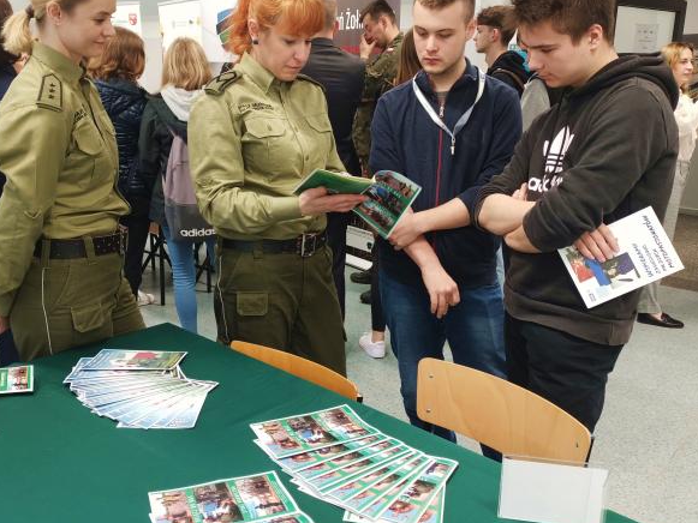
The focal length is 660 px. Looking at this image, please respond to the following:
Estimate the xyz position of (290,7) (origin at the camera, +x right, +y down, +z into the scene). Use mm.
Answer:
(-149, -644, 1645)

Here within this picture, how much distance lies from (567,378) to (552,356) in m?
0.06

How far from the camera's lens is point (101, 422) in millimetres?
1316

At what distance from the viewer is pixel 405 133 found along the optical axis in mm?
1924

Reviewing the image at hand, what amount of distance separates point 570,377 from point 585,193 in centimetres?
43

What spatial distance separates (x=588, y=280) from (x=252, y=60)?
3.38 feet

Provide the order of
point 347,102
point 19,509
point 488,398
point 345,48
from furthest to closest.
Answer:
1. point 345,48
2. point 347,102
3. point 488,398
4. point 19,509

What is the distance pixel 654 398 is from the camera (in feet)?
10.3

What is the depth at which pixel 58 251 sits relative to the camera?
1.59 metres

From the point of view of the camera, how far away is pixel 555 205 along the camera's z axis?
139cm

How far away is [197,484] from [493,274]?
1.14 meters

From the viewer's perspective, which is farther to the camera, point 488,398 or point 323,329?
point 323,329

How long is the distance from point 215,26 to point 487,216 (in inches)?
200

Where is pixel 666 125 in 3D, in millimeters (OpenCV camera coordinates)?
(650, -281, 1372)

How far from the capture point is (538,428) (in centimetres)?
138

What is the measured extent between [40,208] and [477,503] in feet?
3.69

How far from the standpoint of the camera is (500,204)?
1.58 meters

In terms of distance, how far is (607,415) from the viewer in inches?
117

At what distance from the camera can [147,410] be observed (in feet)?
4.44

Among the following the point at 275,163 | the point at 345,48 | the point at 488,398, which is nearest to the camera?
the point at 488,398

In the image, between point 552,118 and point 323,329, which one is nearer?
point 552,118

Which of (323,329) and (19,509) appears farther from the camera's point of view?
(323,329)

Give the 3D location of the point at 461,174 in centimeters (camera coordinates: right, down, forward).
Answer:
(32, -25, 189)
